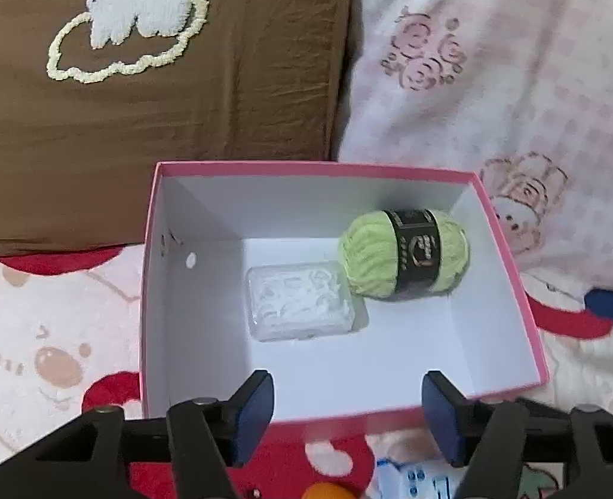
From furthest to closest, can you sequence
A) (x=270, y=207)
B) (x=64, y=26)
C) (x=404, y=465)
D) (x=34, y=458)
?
(x=270, y=207) > (x=404, y=465) > (x=64, y=26) > (x=34, y=458)

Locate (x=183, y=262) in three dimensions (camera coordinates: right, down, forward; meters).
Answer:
(-0.118, 0.012, 0.417)

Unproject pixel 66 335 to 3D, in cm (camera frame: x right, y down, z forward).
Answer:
(-21.9, 7.3, 35.6)

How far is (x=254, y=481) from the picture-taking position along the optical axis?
1.040ft

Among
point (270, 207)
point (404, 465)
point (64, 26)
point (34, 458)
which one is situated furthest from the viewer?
point (270, 207)

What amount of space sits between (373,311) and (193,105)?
9.89 inches

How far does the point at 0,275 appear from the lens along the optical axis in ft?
1.219

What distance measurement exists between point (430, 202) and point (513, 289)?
4.83 inches

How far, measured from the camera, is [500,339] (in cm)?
35.5

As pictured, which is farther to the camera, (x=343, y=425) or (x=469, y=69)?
(x=469, y=69)

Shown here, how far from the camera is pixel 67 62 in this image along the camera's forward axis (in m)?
0.297

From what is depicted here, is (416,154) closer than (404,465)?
No

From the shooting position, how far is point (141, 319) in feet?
0.921

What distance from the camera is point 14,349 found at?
0.334 meters

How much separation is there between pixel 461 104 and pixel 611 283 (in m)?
0.296

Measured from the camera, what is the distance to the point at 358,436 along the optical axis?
1.145 feet

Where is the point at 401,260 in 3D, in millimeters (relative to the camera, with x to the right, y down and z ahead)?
(83, 9, 384)

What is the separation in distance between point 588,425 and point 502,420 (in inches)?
0.85

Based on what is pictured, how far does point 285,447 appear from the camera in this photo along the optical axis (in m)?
0.339

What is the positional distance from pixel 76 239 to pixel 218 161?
0.167 m

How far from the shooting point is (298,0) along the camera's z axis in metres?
0.300

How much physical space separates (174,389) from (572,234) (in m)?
0.437
